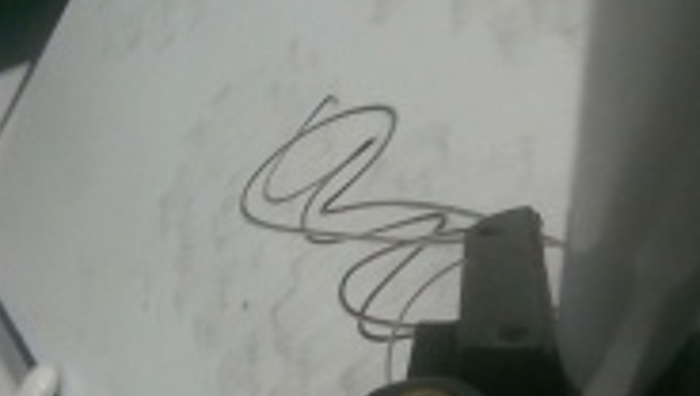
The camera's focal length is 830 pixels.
1. Between the surface at (x=119, y=386) and the surface at (x=408, y=211), which is further from where the shot was taken?
Looks like the surface at (x=119, y=386).
2. Okay, the surface at (x=58, y=211) versus the surface at (x=298, y=375): which one's closer to the camera?
the surface at (x=298, y=375)
3. Need the closer of the surface at (x=131, y=260) and the surface at (x=469, y=161) to the camera.
The surface at (x=469, y=161) sits closer.
4. What depth does the camera see the surface at (x=222, y=177) at?
About 20.6 cm.
5. For the log: distance between the surface at (x=469, y=161) and the surface at (x=119, y=386)?
My estimate is 10.9 cm.
6. What distance is there between the surface at (x=58, y=211) and the surface at (x=408, y=211)?
14.2 cm or so.
